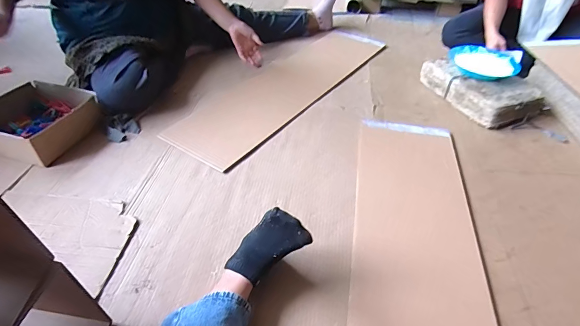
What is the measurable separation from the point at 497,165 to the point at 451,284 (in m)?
0.416

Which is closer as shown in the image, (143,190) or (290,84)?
(143,190)

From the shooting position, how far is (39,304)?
1.953 feet

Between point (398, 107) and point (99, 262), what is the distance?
35.81 inches

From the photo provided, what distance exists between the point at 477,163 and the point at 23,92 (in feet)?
4.080

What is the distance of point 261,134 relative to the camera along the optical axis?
0.986m

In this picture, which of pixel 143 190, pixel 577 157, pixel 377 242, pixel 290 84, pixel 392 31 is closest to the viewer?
pixel 377 242

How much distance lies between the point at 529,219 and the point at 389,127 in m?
0.410

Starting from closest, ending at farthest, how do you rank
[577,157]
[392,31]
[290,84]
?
[577,157] → [290,84] → [392,31]

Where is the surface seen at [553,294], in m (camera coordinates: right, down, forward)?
(0.488, 0.243, 0.636)

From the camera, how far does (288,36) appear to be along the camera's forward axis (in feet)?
4.769

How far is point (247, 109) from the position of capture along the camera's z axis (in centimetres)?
106.7

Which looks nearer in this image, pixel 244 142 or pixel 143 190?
pixel 143 190

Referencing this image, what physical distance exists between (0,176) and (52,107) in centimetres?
27.2

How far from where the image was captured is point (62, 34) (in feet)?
3.831

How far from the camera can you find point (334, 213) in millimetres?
790

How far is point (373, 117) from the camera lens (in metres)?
1.055

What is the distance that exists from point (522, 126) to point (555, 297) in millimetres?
559

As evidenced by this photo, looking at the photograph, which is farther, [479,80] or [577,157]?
[479,80]

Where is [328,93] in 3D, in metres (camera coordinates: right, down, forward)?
(0.125, -0.226, 1.143)

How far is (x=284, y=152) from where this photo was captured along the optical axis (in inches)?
37.24

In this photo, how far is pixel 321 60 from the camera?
4.290 ft

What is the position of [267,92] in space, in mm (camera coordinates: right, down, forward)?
(-72, -227, 1138)
